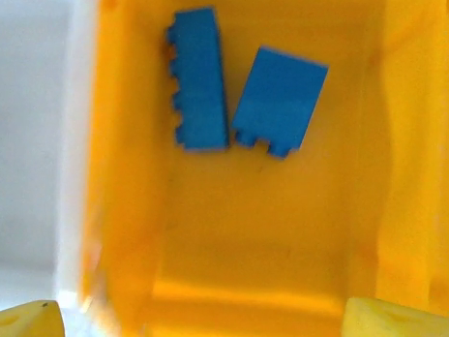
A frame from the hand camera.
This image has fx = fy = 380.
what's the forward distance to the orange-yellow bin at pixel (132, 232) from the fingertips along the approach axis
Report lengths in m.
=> 0.062
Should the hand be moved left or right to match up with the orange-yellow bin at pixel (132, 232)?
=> left
